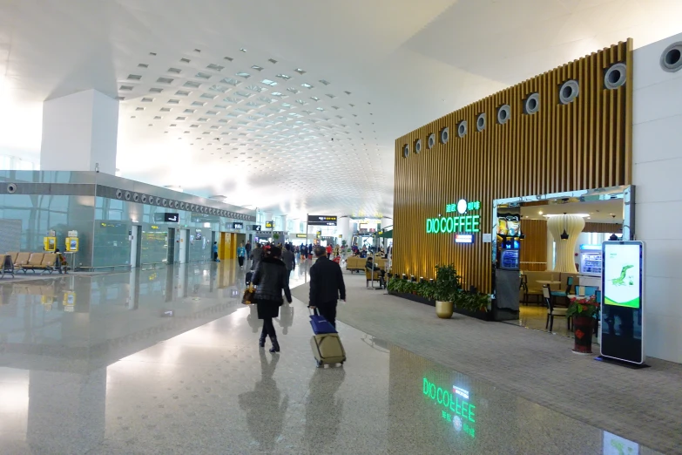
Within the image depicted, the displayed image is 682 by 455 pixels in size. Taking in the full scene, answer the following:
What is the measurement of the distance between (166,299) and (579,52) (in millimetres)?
13343

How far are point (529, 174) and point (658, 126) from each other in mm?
2654

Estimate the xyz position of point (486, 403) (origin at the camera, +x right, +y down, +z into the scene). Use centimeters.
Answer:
(145, 175, 439)

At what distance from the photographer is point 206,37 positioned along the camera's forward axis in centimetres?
1355

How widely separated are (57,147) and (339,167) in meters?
19.6

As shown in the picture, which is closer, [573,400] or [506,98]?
[573,400]

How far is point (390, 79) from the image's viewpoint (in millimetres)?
16016

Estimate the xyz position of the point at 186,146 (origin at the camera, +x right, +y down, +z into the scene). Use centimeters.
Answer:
(-941, -492, 2684)

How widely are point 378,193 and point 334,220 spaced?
5.98 metres

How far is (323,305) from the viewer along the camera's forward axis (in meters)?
6.40

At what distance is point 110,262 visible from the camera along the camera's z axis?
20609 mm

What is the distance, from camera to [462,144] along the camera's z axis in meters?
11.7

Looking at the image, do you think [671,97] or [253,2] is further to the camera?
[253,2]

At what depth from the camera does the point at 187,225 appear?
28.9 m

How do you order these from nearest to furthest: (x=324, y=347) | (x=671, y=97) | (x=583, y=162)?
(x=324, y=347), (x=671, y=97), (x=583, y=162)

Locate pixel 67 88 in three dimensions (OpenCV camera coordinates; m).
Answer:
(-10.77, -5.47, 17.31)

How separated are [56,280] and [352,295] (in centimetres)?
1087

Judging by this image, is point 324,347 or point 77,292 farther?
point 77,292

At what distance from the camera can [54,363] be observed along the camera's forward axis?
5.26 metres

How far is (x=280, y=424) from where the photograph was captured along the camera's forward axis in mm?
3682

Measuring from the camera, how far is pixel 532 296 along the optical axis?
1347 cm

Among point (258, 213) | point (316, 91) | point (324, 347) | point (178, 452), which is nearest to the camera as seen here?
point (178, 452)

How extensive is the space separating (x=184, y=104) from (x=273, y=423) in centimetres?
1867
